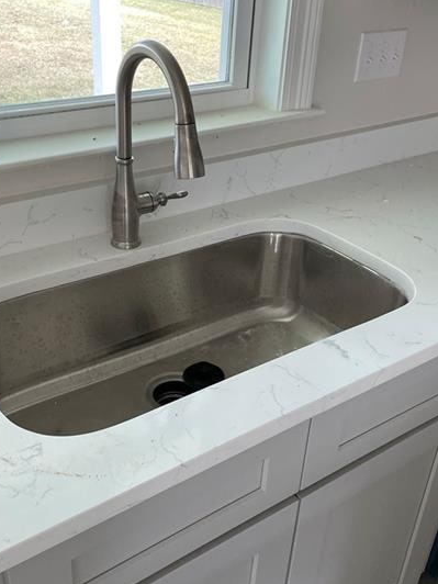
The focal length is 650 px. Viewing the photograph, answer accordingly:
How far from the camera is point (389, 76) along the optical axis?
156 cm

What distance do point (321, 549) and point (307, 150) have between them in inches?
32.6

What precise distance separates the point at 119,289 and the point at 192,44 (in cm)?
54

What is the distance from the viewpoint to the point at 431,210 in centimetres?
139

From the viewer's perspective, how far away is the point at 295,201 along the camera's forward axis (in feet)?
4.58

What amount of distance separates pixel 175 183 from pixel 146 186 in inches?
2.5

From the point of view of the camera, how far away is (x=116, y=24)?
1.21 m

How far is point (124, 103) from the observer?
1.03m

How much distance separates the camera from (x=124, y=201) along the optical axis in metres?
1.12

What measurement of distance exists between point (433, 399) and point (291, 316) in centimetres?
35

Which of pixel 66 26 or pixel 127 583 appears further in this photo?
pixel 66 26

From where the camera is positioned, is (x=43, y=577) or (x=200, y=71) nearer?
(x=43, y=577)

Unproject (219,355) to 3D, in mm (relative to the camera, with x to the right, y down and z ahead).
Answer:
(0, 122, 1261)

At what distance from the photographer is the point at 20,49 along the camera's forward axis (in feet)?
3.66

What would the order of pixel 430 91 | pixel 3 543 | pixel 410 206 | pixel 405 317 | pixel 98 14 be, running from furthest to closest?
pixel 430 91 → pixel 410 206 → pixel 98 14 → pixel 405 317 → pixel 3 543

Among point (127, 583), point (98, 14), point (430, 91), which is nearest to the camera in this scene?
point (127, 583)

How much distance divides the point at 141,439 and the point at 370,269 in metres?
0.61

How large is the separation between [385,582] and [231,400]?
782 mm

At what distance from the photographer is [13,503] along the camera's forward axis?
655 mm

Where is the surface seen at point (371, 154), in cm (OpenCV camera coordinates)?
(37, -34, 161)

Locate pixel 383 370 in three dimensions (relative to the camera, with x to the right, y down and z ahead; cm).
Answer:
(22, 11, 89)

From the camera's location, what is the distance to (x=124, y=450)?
728 mm
